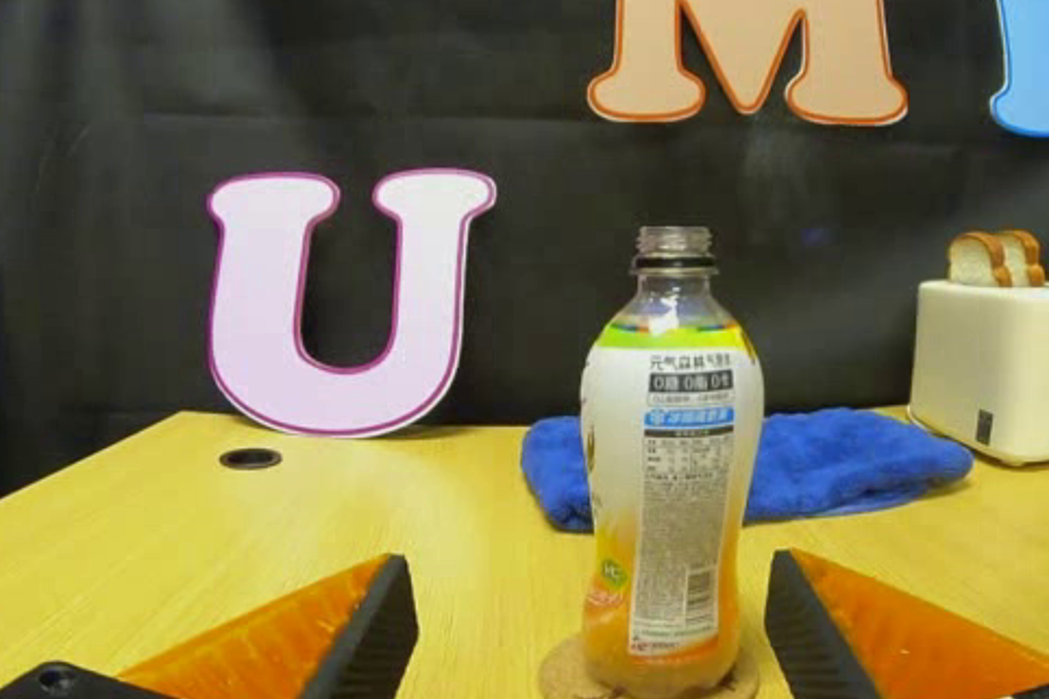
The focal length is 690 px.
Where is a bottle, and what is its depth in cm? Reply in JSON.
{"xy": [669, 390], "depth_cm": 19.7}
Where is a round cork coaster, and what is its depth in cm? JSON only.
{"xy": [571, 689], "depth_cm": 22.7}
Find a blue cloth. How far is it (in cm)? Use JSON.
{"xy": [852, 460], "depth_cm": 43.8}
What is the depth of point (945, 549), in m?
0.33
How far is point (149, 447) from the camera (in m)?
0.49
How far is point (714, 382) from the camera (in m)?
0.20
